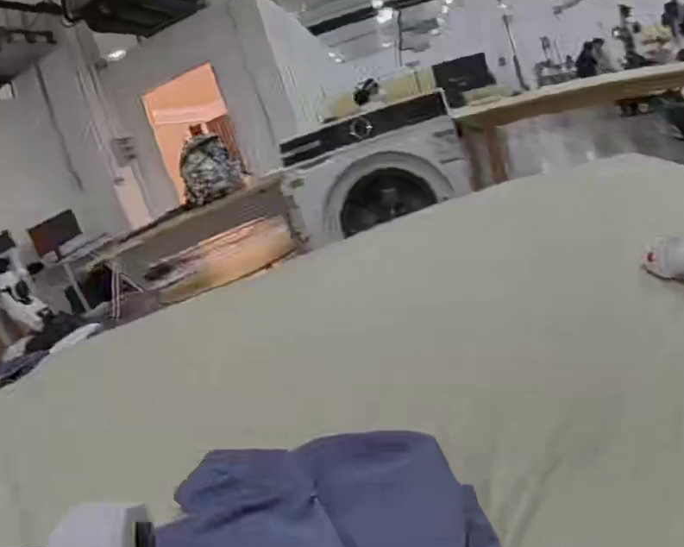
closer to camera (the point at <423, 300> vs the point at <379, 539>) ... the point at <379, 539>
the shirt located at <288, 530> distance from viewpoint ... 316 mm
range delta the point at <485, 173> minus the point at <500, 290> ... 1072 mm
